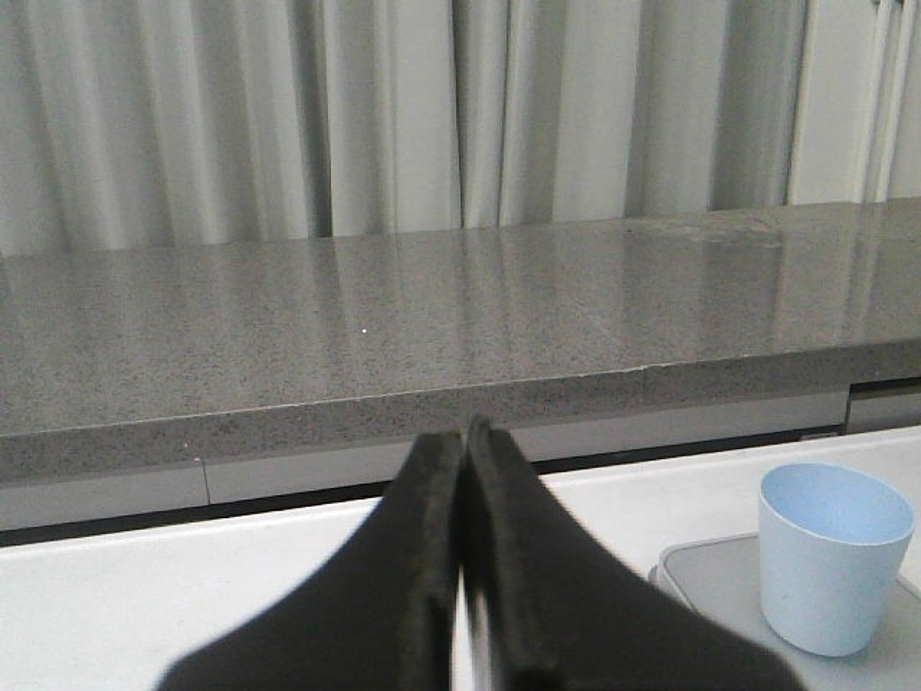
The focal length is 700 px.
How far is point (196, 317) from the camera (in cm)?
76.5
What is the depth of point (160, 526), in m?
0.576
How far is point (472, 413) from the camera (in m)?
0.587
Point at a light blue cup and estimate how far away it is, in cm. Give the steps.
Location: (813, 598)
Edge pixels: (837, 467), (837, 655)
Apparent size = 655 - 467 = 188 px
Real size ≈ 9.8 cm
Depth = focal length × real size / apparent size = 700 × 9.8 / 188 = 36.5 cm
